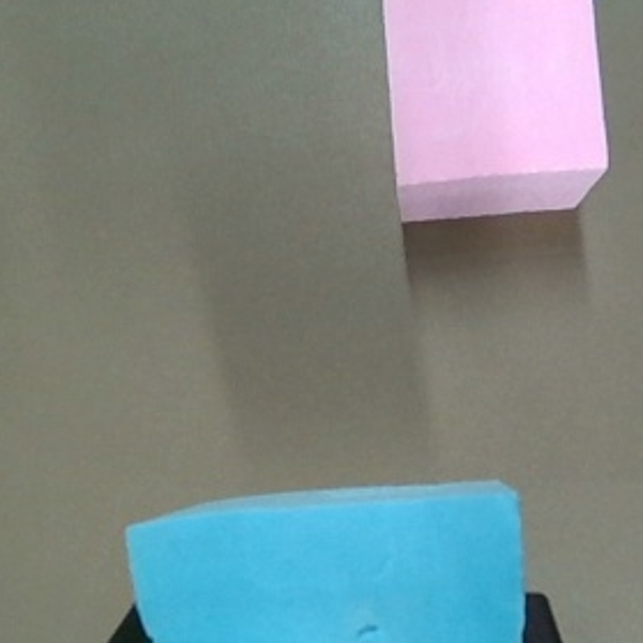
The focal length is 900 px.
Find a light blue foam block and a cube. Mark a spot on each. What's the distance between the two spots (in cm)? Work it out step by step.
Light blue foam block: pixel (337, 630), depth ≈ 13.5 cm
Cube: pixel (492, 44), depth ≈ 25.1 cm
Difference across the image ≈ 13.1 cm
Depth difference = 25.1 - 13.5 = 11.6 cm
Distance = sqrt(difference across the image^2 + depth difference^2) = sqrt(13.1^2 + 11.6^2) = 17.5 cm
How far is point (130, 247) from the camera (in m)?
0.31
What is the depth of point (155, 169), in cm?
31.5
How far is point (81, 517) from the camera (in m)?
0.31
